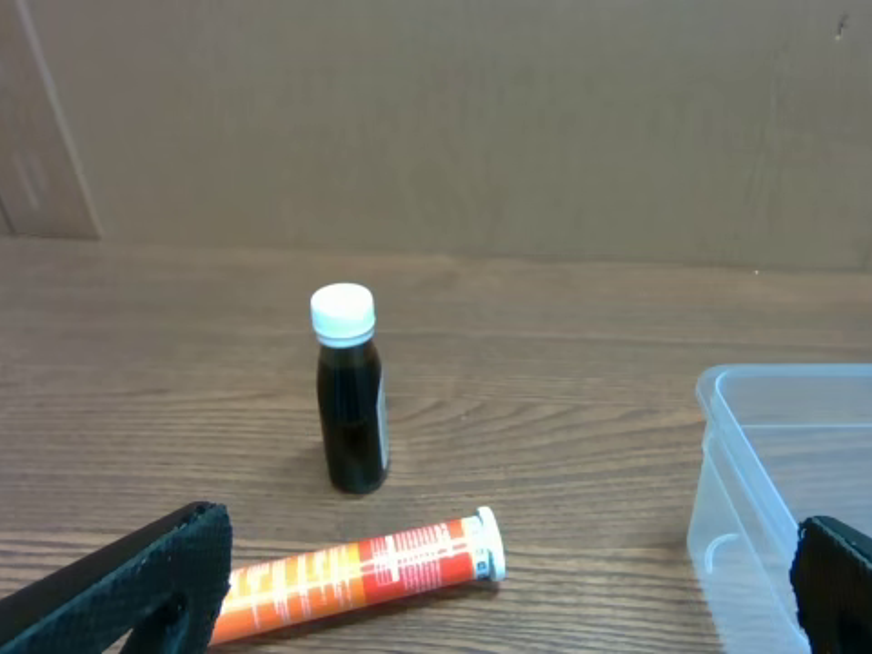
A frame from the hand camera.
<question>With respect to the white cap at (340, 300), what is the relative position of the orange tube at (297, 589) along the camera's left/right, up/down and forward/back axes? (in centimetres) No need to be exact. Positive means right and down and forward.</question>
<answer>[-1, +12, -4]</answer>
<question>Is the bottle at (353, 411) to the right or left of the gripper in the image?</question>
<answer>left</answer>
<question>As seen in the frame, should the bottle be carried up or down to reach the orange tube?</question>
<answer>down</answer>
